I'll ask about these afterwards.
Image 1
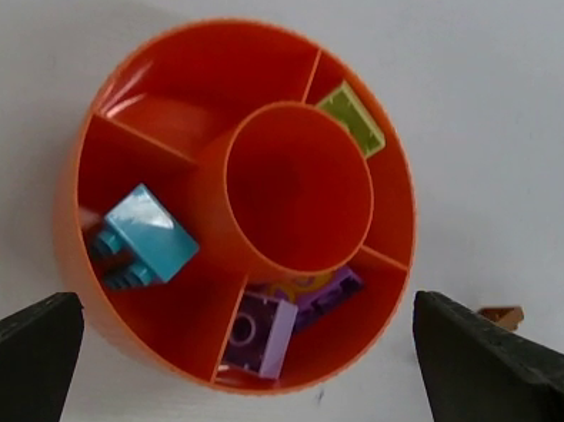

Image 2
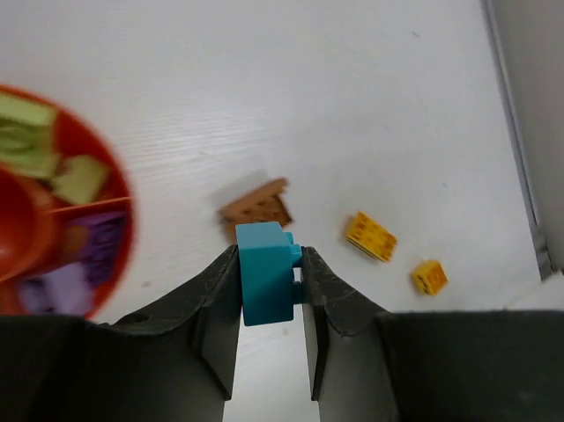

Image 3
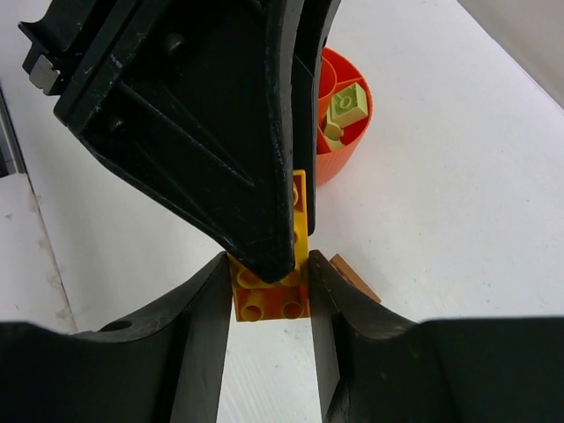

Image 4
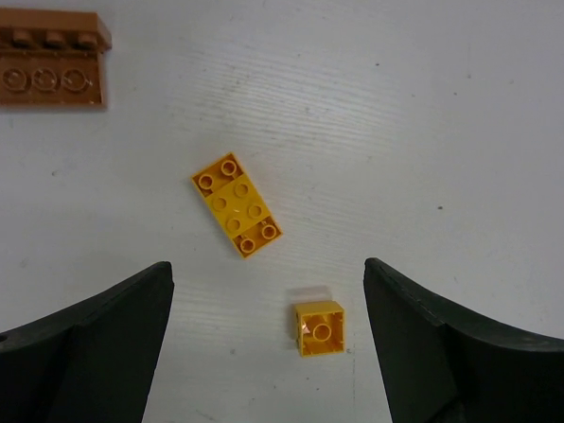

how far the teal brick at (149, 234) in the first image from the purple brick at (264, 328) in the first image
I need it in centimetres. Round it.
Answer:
around 6 cm
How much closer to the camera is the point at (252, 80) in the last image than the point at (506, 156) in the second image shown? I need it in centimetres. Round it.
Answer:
29 cm
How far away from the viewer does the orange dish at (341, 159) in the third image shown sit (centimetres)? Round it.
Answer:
around 34 cm
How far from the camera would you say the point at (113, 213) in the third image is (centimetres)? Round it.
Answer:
around 37 cm
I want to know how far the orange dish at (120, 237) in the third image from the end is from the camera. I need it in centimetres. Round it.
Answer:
around 22 cm
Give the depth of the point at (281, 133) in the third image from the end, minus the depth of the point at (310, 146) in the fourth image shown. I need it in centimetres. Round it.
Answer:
10 cm
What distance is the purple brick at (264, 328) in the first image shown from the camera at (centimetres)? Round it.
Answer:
around 22 cm
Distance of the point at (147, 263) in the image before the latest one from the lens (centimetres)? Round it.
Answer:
around 35 cm
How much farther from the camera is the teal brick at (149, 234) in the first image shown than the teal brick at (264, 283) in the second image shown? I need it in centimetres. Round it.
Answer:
7 cm
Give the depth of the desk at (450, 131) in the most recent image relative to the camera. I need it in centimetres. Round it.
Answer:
around 28 cm
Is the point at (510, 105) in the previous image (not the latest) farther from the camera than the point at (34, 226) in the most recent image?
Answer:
yes
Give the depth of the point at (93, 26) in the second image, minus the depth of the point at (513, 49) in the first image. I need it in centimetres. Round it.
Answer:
-18 cm
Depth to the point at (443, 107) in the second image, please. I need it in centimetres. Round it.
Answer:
around 47 cm
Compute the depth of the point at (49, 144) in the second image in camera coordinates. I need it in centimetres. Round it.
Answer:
around 19 cm
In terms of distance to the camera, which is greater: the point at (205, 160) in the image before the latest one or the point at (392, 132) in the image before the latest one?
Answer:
the point at (392, 132) in the image before the latest one
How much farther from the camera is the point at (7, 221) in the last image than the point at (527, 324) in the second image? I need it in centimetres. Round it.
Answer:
19 cm
